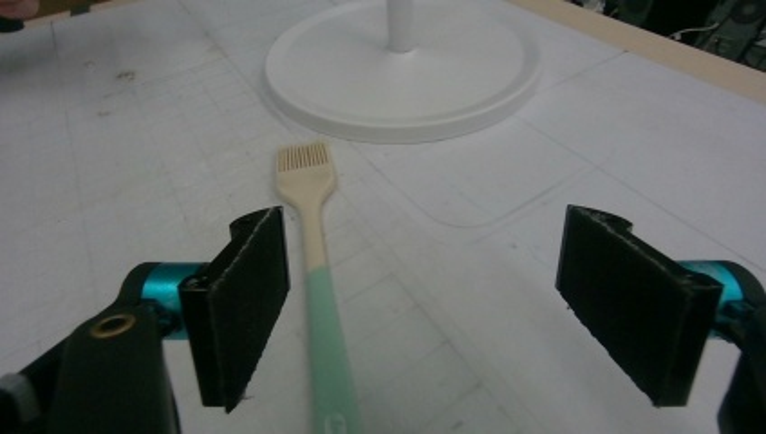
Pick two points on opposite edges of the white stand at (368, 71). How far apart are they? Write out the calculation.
True span ≈ 19.2 cm
Opposite edges: (266, 71), (537, 71)
Span in the image = 537 - 266 = 271 px
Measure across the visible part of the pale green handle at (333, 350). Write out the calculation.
True span ≈ 1.4 cm
Opposite edges: (310, 353), (346, 349)
Span in the image = √((346 - 310)² + (353 - 349)²) = 36 px
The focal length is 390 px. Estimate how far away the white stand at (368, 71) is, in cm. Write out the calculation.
Distance = focal length · true span / span in the image = 390 · 19.2 / 271 = 27.6 cm
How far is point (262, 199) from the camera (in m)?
0.215
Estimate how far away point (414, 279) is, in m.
0.176
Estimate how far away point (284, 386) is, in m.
0.148
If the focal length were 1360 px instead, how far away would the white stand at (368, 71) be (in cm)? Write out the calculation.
Distance = focal length · true span / span in the image = 1360 · 19.2 / 271 = 96.4 cm
